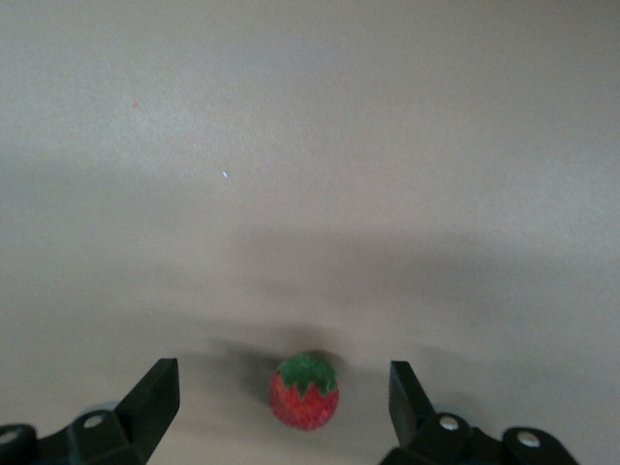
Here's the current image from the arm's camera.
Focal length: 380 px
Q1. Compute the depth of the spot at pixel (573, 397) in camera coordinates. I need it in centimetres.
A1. 18.5

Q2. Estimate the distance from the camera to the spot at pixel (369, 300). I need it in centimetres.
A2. 18.2

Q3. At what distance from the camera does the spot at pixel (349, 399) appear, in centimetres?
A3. 18.8

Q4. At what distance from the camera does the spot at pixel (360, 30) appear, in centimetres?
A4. 16.9

